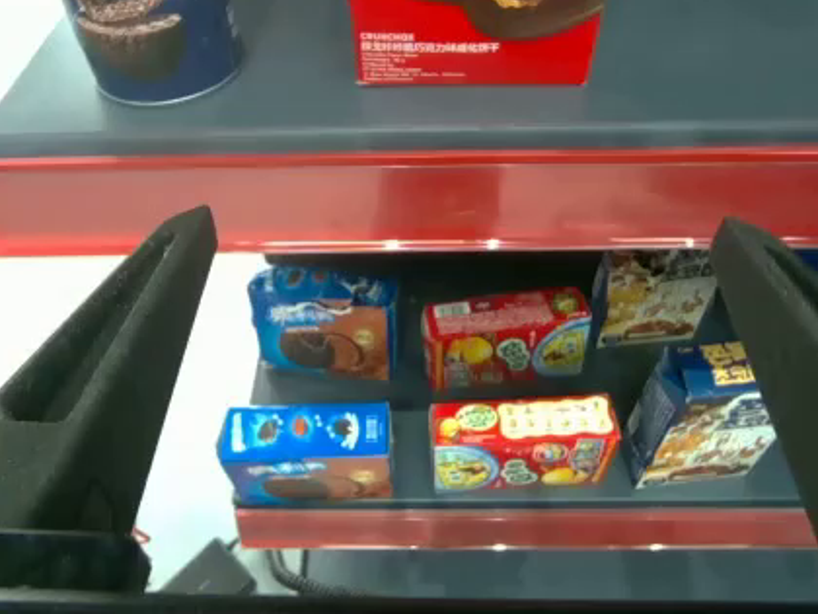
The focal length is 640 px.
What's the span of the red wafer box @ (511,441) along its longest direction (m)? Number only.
0.153
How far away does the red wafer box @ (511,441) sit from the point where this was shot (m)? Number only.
0.517
